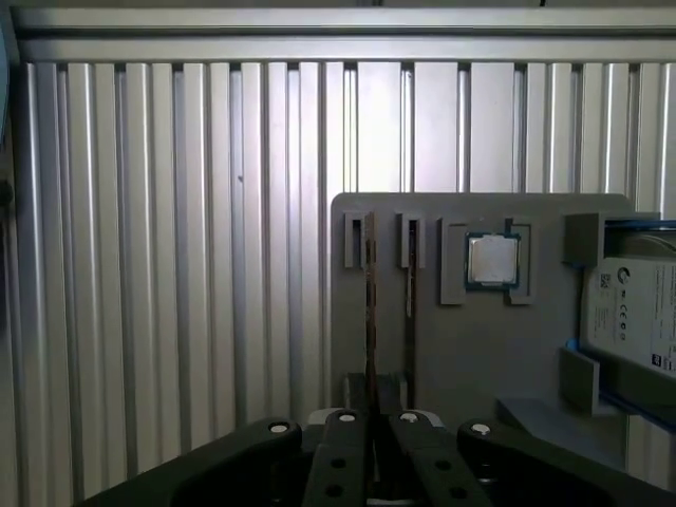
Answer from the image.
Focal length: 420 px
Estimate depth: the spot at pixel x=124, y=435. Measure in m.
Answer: 0.30m
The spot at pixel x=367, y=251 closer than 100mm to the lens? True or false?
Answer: False
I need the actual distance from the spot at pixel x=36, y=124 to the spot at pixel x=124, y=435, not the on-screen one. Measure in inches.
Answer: 9in
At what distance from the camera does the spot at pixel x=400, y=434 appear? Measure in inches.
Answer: 4in
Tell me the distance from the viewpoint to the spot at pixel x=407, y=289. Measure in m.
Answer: 0.28m
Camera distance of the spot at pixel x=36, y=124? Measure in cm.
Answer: 29cm
